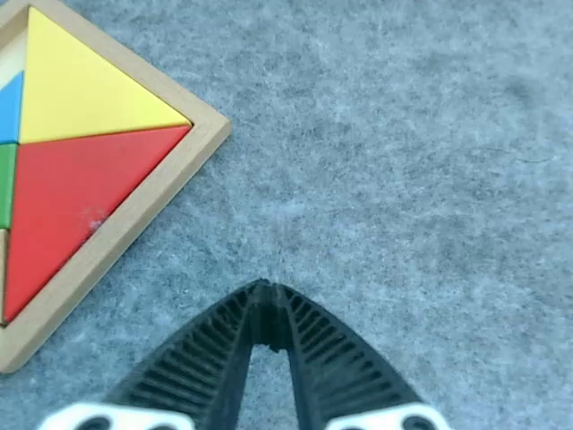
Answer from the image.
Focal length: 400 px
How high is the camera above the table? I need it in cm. 15.2 cm
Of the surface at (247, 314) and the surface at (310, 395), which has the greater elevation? the surface at (310, 395)
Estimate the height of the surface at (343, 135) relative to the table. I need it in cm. 0.0 cm
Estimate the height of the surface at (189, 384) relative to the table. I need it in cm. 6.0 cm
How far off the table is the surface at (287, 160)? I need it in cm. 0.0 cm
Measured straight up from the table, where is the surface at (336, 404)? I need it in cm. 6.2 cm
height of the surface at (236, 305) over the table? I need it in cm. 3.4 cm
